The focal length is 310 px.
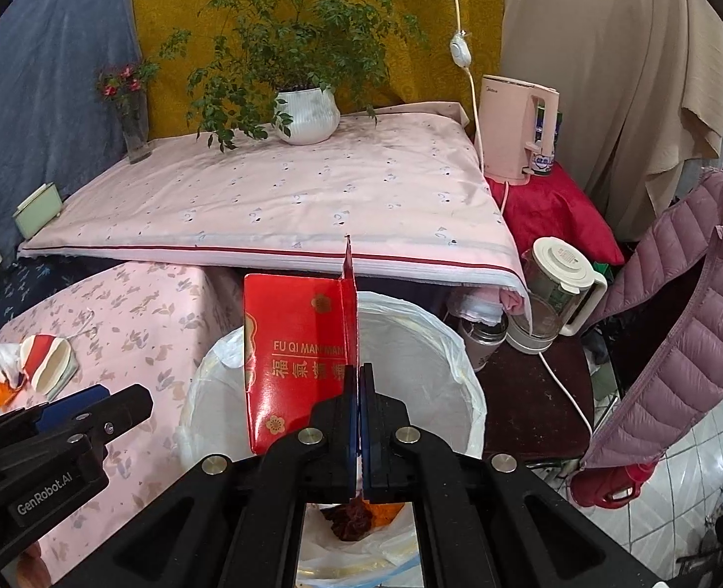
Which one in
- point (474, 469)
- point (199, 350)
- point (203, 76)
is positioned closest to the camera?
point (474, 469)

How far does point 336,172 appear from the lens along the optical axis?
513mm

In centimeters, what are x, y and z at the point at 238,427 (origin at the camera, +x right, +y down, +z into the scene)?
(-12.7, 13.8, 27.8)

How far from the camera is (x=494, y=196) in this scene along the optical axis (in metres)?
0.589

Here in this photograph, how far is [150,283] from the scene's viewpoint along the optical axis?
374 millimetres

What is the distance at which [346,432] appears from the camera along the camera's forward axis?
82mm

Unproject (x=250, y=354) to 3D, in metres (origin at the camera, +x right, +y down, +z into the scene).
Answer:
(-0.050, 0.027, 0.130)

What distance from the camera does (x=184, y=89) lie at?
80.1 centimetres

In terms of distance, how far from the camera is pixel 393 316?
0.948ft

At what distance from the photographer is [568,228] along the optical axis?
0.566 metres

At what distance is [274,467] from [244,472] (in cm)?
1.2

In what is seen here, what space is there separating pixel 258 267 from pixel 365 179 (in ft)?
0.784

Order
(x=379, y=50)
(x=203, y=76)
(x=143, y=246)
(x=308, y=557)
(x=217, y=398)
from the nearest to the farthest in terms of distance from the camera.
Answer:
(x=308, y=557), (x=217, y=398), (x=143, y=246), (x=203, y=76), (x=379, y=50)

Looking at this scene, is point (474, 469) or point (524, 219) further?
point (524, 219)

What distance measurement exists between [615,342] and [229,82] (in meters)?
1.040

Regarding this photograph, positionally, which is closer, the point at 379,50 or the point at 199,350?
the point at 199,350

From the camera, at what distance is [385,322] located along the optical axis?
0.297 meters

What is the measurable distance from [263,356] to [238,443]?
0.208 metres

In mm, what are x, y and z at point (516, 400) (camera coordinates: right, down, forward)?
(295, 200, 507)

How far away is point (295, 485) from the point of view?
0.059 meters

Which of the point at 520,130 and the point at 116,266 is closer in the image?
the point at 116,266

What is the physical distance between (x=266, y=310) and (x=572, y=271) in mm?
521

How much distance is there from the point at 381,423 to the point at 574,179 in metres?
1.087
